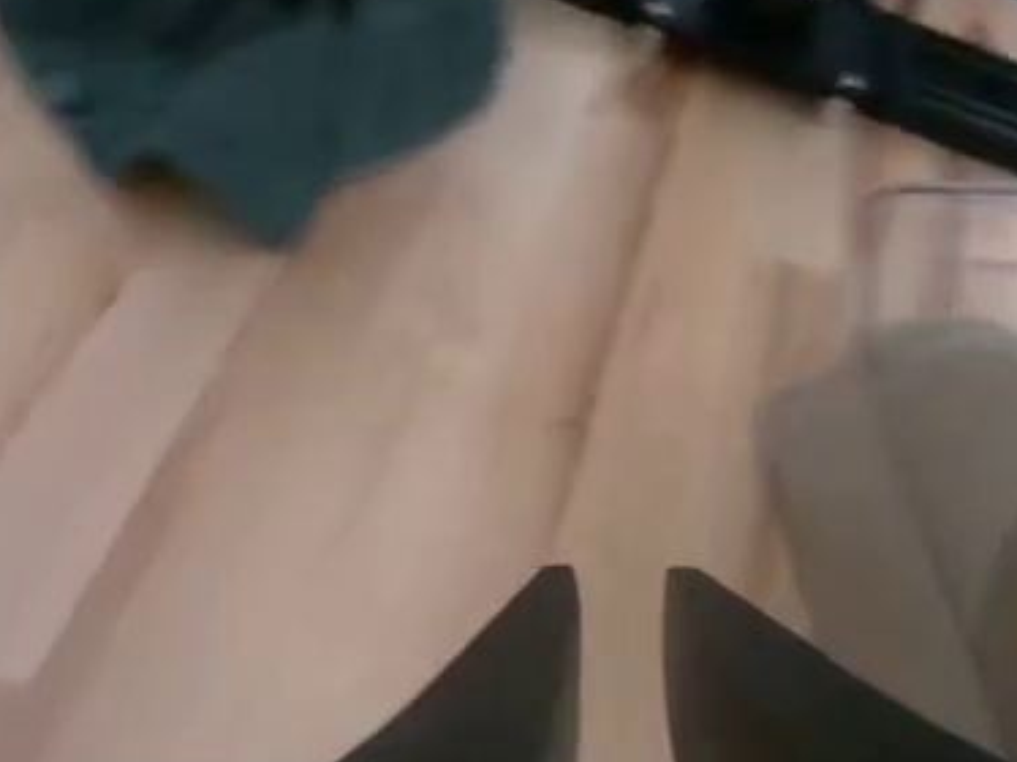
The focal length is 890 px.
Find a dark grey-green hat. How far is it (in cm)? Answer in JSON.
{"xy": [246, 72], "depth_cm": 32.6}
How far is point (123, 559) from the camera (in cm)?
27.9
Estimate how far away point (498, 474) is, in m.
0.324
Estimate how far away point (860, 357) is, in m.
0.333
